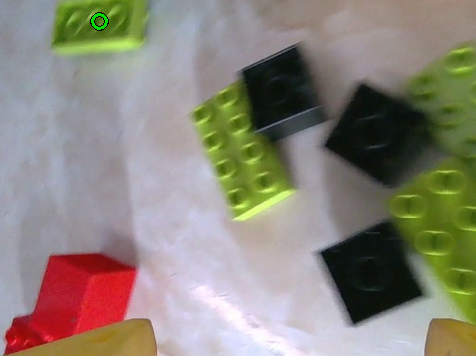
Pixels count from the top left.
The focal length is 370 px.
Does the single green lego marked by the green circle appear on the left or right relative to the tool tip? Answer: left
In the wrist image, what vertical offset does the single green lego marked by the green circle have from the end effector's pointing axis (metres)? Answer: up by 0.073 m
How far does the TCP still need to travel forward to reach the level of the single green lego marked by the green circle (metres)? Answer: 0.179 m
